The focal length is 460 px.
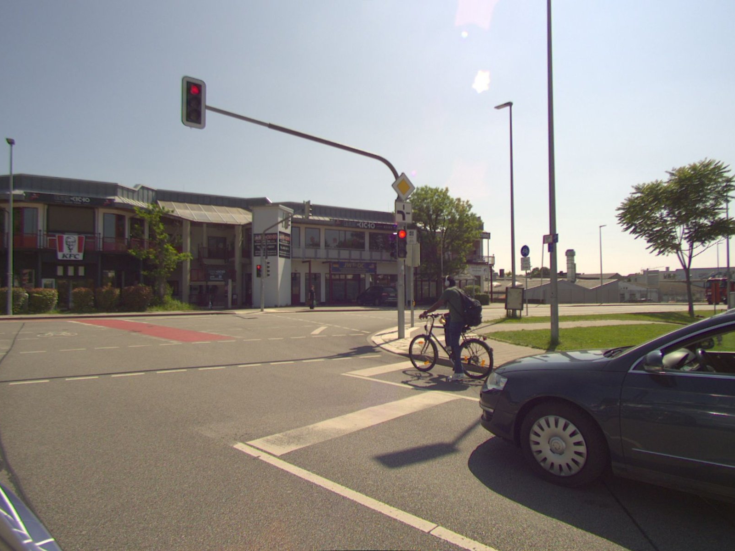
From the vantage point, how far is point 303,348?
37.8 feet

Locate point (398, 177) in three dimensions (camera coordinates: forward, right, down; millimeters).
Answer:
(13022, 885, -2713)

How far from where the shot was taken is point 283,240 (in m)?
36.2

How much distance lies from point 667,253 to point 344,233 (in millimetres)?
27572

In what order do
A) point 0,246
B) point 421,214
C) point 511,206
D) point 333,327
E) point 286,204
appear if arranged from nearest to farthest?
point 333,327, point 511,206, point 0,246, point 286,204, point 421,214

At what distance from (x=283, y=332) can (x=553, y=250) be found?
8.79 meters

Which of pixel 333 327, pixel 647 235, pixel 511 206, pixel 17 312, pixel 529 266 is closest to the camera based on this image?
pixel 333 327

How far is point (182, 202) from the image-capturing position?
38130mm

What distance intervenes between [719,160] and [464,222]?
19.2 meters

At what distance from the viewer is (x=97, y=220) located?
32.4 meters

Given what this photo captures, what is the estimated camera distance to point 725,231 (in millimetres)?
25847

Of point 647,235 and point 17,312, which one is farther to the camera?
point 647,235

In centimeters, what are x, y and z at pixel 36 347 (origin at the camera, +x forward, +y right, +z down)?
(1094, -785, 167)

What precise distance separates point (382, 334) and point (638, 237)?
72.8 feet

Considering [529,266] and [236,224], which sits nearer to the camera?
[529,266]

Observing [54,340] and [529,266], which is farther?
[529,266]

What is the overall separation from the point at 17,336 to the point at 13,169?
16513 millimetres

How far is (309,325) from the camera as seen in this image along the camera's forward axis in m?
17.9

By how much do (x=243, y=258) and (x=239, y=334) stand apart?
2454 centimetres

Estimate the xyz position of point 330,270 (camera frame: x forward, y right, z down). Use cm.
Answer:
(4191, -345, -49)

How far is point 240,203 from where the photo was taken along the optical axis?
4072 centimetres

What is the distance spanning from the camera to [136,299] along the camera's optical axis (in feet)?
92.3

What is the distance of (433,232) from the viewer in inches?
1809
